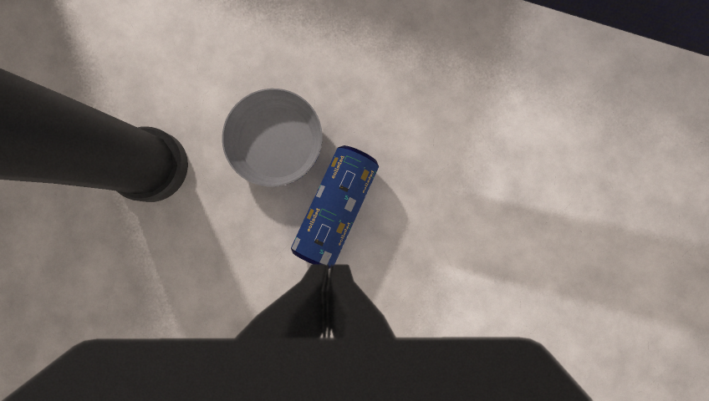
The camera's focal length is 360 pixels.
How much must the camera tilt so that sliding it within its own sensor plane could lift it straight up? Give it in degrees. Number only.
85
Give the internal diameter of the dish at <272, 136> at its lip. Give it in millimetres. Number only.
112
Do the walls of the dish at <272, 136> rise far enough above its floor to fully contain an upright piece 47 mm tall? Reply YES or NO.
NO
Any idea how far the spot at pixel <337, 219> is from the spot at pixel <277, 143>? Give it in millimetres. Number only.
128
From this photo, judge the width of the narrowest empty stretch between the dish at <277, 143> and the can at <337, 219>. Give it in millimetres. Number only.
16
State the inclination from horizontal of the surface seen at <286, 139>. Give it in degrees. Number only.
0
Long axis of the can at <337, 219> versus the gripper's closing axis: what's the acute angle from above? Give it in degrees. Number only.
65
